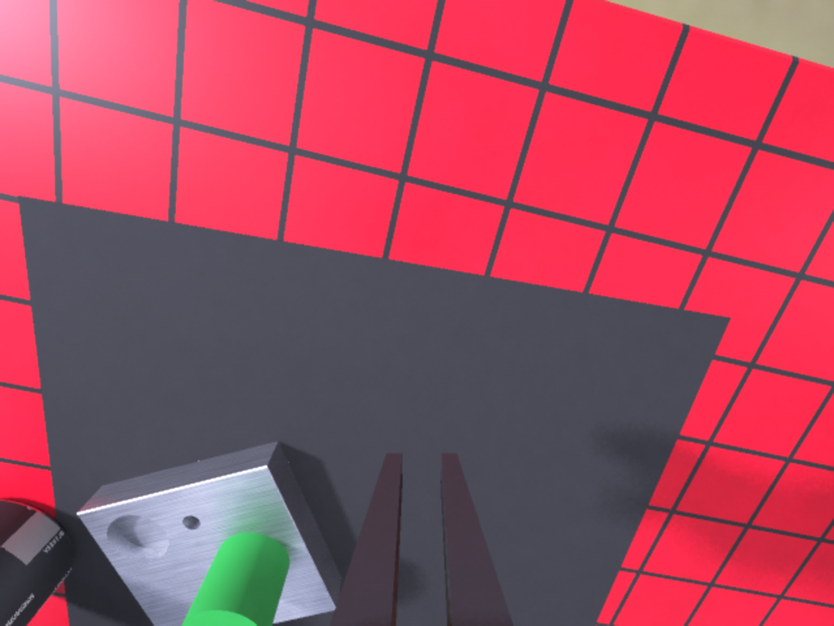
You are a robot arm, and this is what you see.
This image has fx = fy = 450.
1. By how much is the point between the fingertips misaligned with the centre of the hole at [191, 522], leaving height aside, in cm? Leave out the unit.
14.5
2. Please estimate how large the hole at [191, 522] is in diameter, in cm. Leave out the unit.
0.9
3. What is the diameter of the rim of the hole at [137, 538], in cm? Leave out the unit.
3.1
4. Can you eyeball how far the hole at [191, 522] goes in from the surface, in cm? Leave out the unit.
0.7
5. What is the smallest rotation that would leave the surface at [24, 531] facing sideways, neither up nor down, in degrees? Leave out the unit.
0
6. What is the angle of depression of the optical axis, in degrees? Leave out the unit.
70
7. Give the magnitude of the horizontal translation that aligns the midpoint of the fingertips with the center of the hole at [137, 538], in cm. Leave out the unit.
17.5
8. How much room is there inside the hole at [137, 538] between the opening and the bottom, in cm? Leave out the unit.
0.8
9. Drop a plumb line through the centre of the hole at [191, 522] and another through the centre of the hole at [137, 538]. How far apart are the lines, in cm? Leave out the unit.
3.1
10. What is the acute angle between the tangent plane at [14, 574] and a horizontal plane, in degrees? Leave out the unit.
90
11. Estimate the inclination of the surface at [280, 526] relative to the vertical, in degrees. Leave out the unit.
90
